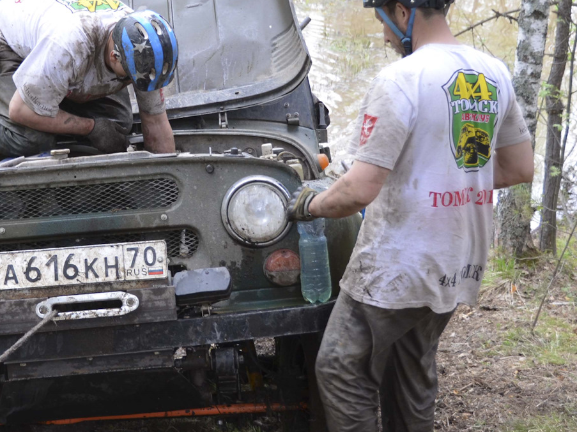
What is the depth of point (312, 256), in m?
3.16
